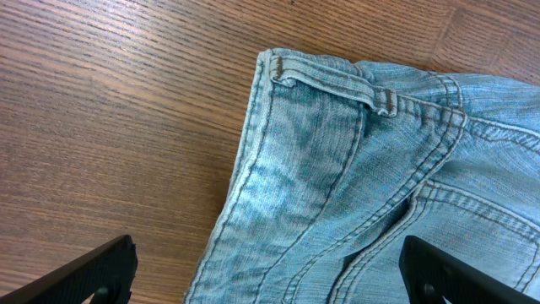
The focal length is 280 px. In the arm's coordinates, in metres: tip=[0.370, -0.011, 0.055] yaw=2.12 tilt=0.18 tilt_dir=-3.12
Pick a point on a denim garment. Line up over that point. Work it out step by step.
Denim garment: pixel (389, 151)
Going straight down, the gripper lands at: (262, 203)
Error right in the image ≈ 0.064 m
Error up in the image ≈ 0.022 m
Image right, in the arm's axes = (cos(yaw), sin(yaw)) = (cos(2.12), sin(2.12)) = (-0.522, 0.853)
Image up, in the arm's axes = (-sin(yaw), cos(yaw)) = (-0.853, -0.522)
Move = error right · image right + error up · image up = 0.064 · (-0.522, 0.853) + 0.022 · (-0.853, -0.522) = (-0.052, 0.043) m
Goal = tip + move = (0.370, -0.011) + (-0.052, 0.043) = (0.318, 0.032) m
Distance to move = √((-0.052)² + 0.043²) = 0.067 m
Lined up before moving (within 0.02 m)? 0.067 ≥ 0.02, so no
